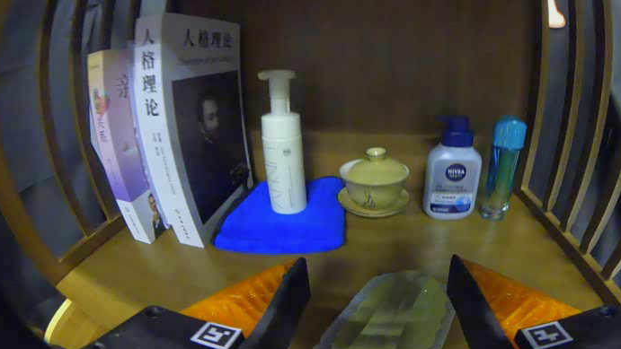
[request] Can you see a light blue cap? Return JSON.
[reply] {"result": true}
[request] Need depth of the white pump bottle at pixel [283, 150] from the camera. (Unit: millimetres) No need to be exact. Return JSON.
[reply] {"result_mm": 308}
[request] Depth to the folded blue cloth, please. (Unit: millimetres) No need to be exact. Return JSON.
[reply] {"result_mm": 296}
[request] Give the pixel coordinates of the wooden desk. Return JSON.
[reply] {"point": [162, 271]}
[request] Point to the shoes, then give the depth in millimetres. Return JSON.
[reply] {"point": null, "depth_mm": null}
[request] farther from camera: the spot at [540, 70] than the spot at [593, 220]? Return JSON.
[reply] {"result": true}
